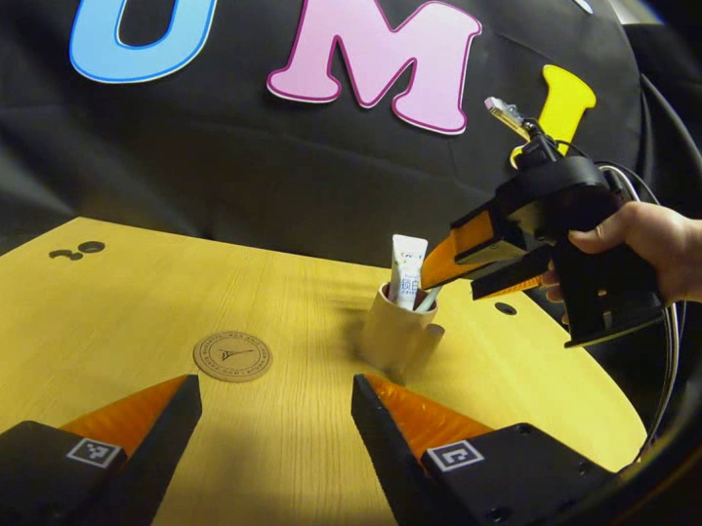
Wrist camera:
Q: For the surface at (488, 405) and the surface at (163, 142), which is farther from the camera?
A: the surface at (163, 142)
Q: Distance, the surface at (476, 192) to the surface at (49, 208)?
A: 0.899 metres
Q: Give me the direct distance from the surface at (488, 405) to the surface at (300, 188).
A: 0.484 metres
